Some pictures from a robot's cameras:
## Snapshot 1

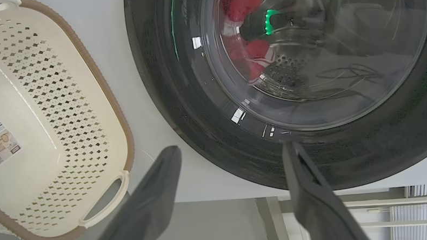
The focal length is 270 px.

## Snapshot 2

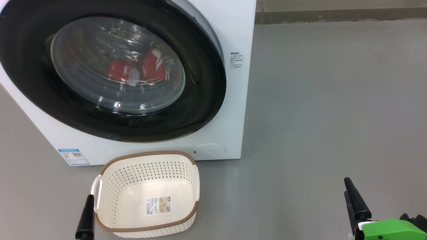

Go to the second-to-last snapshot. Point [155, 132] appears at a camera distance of forty-nine centimetres.
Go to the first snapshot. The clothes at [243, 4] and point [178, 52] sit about fifteen centimetres from each other.
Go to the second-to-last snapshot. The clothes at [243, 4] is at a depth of forty-two centimetres.
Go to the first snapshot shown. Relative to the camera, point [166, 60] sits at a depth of thirty-seven centimetres.
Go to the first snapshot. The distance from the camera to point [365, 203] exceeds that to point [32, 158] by ninety-three centimetres.
